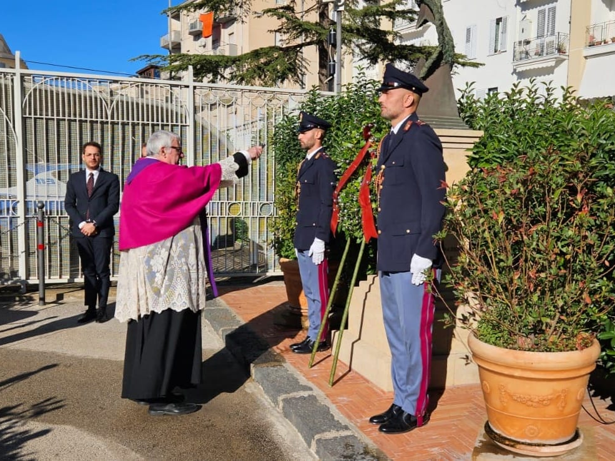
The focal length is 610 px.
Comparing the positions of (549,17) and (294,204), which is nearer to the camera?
(294,204)

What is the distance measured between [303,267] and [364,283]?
0.72 metres

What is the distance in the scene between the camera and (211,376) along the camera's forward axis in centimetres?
513

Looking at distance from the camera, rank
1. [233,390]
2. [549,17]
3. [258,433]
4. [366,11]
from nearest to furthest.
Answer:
[258,433] < [233,390] < [366,11] < [549,17]

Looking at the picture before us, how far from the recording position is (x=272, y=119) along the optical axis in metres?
9.42

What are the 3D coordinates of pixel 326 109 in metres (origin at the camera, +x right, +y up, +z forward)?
(0.22, 1.39, 7.03)

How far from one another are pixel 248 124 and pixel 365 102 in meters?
3.61

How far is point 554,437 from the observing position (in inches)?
126

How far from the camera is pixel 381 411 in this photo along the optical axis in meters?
4.06

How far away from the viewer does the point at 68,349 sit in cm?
585

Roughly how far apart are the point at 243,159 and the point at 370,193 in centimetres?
105

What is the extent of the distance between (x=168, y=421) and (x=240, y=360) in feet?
4.59

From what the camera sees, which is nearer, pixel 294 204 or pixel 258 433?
pixel 258 433

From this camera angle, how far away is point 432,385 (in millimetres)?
4462

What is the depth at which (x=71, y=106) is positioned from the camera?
8.61 meters

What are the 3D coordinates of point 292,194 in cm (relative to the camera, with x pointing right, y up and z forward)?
(-17, 41, 685)

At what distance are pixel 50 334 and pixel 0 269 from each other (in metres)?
2.69

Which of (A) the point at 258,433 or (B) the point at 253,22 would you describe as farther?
(B) the point at 253,22

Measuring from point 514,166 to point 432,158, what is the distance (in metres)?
0.46

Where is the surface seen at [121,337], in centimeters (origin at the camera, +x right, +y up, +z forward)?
(-194, -111, 634)

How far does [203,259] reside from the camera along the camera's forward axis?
437 cm

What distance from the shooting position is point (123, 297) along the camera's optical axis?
14.0ft

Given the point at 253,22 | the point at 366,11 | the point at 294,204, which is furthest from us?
the point at 253,22
